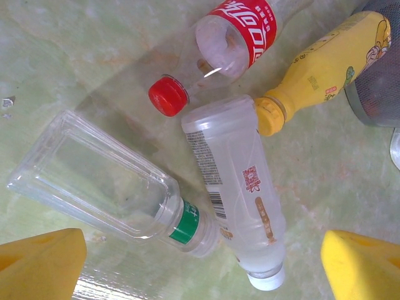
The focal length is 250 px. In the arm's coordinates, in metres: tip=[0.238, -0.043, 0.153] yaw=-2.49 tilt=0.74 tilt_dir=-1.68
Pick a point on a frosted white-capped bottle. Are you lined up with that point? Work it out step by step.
Frosted white-capped bottle: at (240, 188)
Where the gripper would land if lowered vertically: (118, 182)
Offset right in the picture ≈ 0.088 m
Offset up in the picture ≈ -0.002 m
Picture right, in the arm's axes = (cos(yaw), sin(yaw)) = (cos(-2.49), sin(-2.49)) = (-0.795, -0.606)
Picture up, in the arm's axes = (-sin(yaw), cos(yaw)) = (0.606, -0.795)
Move = offset right * picture right + offset up * picture up = 0.088 * (-0.795, -0.606) + (-0.002) * (0.606, -0.795) = (-0.071, -0.052) m
Goal = tip + move = (0.238, -0.043) + (-0.071, -0.052) = (0.167, -0.095) m
Distance to move = sqrt((-0.071)^2 + (-0.052)^2) = 0.088 m
Lined up (within 0.02 m)? 0.088 >= 0.02, so no
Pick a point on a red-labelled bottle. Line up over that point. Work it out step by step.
Red-labelled bottle: at (234, 34)
Where the gripper would land if lowered vertically: (118, 182)
Offset right in the picture ≈ 0.077 m
Offset up in the picture ≈ 0.125 m
Picture right, in the arm's axes = (cos(yaw), sin(yaw)) = (cos(-2.49), sin(-2.49)) = (-0.795, -0.606)
Picture up, in the arm's axes = (-sin(yaw), cos(yaw)) = (0.606, -0.795)
Move = offset right * picture right + offset up * picture up = 0.077 * (-0.795, -0.606) + 0.125 * (0.606, -0.795) = (0.015, -0.146) m
Goal = tip + move = (0.238, -0.043) + (0.015, -0.146) = (0.253, -0.189) m
Distance to move = sqrt(0.015^2 + (-0.146)^2) = 0.147 m
Lined up already (within 0.02 m)? 0.147 >= 0.02, so no
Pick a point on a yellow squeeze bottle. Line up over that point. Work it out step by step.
Yellow squeeze bottle: at (331, 62)
Where the gripper would land if lowered vertically: (118, 182)
Offset right in the picture ≈ 0.208 m
Offset up in the picture ≈ 0.127 m
Picture right, in the arm's axes = (cos(yaw), sin(yaw)) = (cos(-2.49), sin(-2.49)) = (-0.795, -0.606)
Picture up, in the arm's axes = (-sin(yaw), cos(yaw)) = (0.606, -0.795)
Move = offset right * picture right + offset up * picture up = 0.208 * (-0.795, -0.606) + 0.127 * (0.606, -0.795) = (-0.088, -0.227) m
Goal = tip + move = (0.238, -0.043) + (-0.088, -0.227) = (0.150, -0.270) m
Distance to move = sqrt((-0.088)^2 + (-0.227)^2) = 0.243 m
Lined up already (within 0.02 m)? 0.243 >= 0.02, so no
